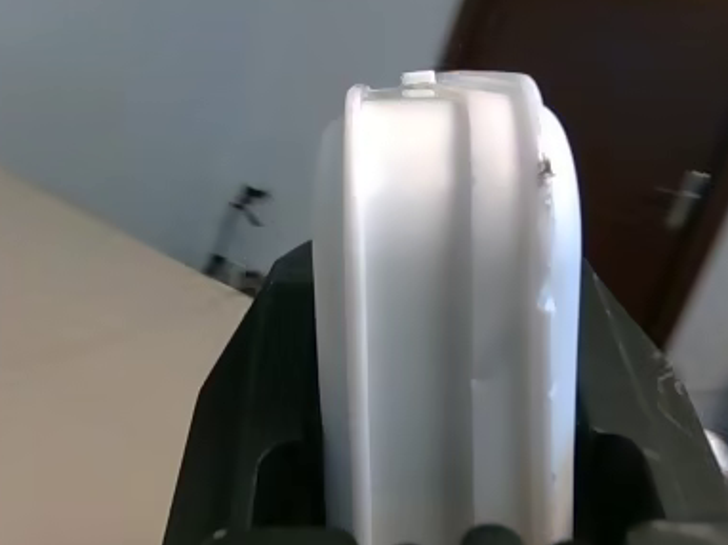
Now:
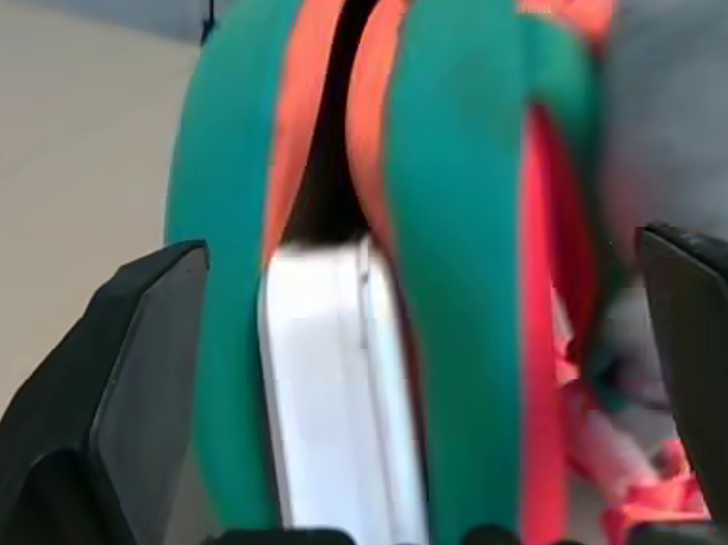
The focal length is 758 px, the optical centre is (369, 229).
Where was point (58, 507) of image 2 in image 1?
on the gripper
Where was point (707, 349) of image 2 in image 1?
on the gripper
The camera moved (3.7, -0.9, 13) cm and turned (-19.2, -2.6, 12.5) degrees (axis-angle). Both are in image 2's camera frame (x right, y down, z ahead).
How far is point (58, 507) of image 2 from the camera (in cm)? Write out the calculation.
Match in image 1: it moves with the camera, so can't triangulate
Depth ≈ 7.7 cm
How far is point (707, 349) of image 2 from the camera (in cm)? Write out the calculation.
Match in image 1: it moves with the camera, so can't triangulate
Depth ≈ 9.7 cm
